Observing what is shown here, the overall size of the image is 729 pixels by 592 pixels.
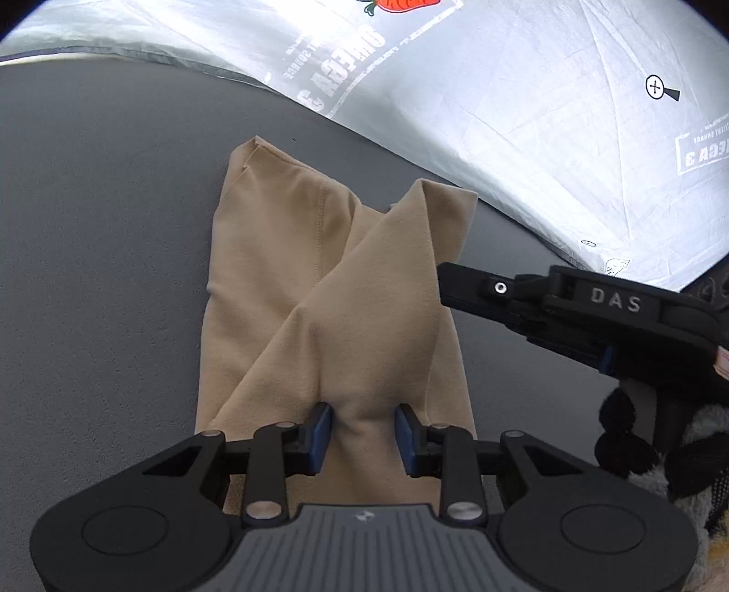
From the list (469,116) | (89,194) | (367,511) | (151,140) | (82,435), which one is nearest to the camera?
(367,511)

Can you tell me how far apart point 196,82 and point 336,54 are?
14.6 centimetres

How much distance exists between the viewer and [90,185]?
157 mm

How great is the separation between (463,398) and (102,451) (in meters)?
0.187

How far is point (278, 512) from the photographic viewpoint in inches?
2.39

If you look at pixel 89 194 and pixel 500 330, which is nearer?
pixel 89 194

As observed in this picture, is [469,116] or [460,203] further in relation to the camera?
[469,116]

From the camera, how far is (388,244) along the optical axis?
0.525ft

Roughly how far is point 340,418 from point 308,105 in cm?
31.3

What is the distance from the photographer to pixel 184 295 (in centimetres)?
16.8

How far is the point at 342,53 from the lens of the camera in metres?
0.250

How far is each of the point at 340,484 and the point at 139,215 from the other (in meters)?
0.194

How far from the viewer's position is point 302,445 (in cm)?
9.7

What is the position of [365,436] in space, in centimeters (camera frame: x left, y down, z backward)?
(0.0, 4.6, -14.8)

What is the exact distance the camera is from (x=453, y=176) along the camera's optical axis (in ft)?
1.227

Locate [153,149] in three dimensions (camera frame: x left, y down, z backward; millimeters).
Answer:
(158, -138, -192)

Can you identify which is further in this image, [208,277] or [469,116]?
[469,116]

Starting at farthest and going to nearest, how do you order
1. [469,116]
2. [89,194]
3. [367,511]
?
1. [469,116]
2. [89,194]
3. [367,511]

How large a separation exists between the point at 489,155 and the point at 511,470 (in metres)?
0.380

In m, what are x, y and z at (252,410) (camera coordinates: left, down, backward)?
(0.047, 0.033, -0.136)

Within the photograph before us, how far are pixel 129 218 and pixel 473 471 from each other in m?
0.220

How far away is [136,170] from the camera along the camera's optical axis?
0.588ft

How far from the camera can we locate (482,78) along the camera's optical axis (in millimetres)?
244
